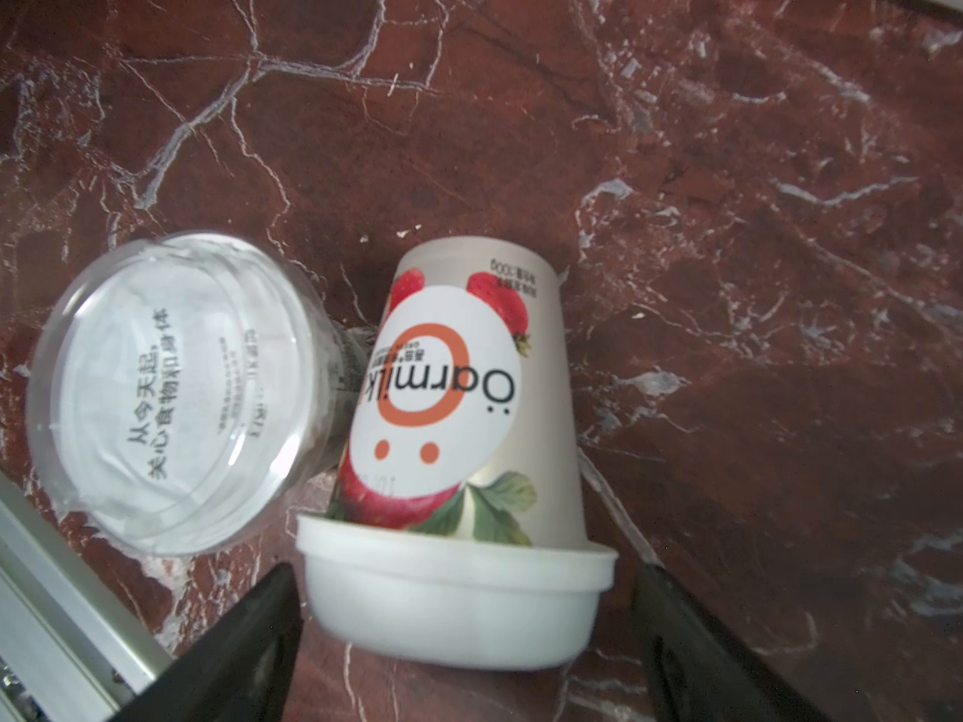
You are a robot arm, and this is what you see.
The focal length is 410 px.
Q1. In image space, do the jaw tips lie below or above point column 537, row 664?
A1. Above

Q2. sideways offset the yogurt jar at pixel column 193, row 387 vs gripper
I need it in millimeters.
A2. 66 mm left

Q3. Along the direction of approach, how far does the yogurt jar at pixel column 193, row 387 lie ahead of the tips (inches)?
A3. Approximately 0.8 in

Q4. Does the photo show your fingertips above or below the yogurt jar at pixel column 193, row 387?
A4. Below

